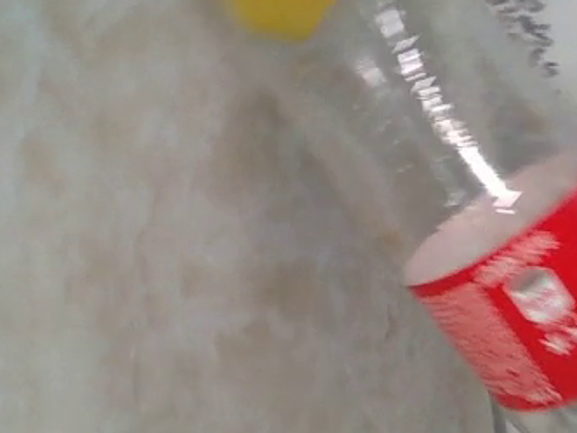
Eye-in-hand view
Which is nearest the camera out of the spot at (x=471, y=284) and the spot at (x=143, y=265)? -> The spot at (x=471, y=284)
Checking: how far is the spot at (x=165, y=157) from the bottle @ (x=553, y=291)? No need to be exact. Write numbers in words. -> Twenty-nine centimetres
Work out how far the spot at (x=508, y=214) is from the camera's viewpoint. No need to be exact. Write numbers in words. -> Seventeen centimetres
